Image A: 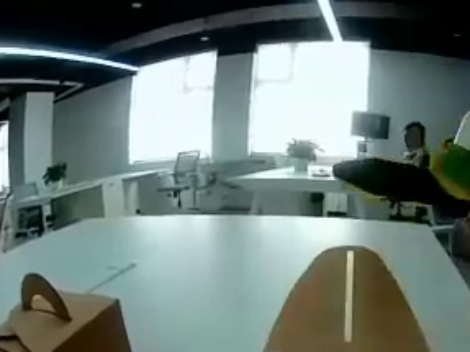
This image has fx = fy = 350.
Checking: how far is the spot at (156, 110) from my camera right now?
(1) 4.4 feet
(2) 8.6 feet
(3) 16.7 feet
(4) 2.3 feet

(3) 16.7 feet

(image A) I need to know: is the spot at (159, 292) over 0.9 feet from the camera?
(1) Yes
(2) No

(1) Yes

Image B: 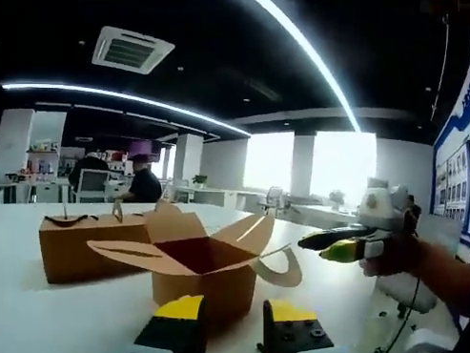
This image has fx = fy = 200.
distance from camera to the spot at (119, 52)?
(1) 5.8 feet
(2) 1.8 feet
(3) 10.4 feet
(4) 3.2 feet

(1) 5.8 feet

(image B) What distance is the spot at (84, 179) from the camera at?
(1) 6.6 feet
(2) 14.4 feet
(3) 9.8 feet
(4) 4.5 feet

(1) 6.6 feet

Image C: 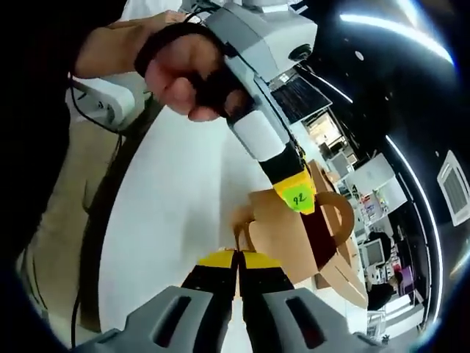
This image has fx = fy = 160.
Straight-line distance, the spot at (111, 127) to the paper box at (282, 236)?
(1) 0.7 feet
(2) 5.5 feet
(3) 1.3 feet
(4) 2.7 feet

(3) 1.3 feet

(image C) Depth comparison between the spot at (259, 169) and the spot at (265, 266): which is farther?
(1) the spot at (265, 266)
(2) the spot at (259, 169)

(2) the spot at (259, 169)

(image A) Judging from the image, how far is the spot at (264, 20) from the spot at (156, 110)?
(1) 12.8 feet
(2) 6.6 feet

(2) 6.6 feet

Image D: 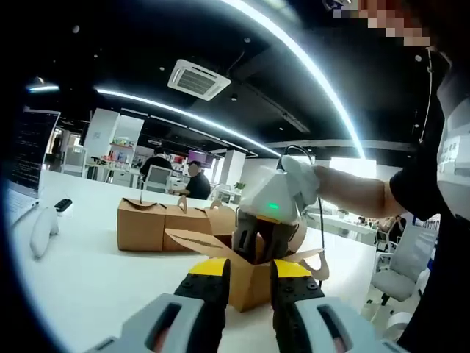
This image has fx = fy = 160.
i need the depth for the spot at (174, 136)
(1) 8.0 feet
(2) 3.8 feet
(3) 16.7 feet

(3) 16.7 feet

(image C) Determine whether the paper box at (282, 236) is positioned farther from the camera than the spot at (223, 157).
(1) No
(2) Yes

(1) No

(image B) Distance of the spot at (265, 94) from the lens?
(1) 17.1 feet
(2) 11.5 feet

(2) 11.5 feet

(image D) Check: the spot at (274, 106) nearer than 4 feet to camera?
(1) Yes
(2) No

(2) No

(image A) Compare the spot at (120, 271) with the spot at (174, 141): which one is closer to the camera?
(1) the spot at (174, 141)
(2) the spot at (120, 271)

(2) the spot at (120, 271)

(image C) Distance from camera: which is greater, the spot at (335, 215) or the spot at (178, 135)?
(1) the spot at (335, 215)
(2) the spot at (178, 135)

(1) the spot at (335, 215)

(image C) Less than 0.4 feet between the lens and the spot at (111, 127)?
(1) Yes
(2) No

(2) No

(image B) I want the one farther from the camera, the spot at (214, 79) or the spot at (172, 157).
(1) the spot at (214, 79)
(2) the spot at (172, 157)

(2) the spot at (172, 157)

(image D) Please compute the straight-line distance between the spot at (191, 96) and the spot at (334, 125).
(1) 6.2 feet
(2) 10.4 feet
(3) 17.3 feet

(2) 10.4 feet

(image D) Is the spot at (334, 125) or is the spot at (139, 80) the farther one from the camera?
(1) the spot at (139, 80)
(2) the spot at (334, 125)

(2) the spot at (334, 125)

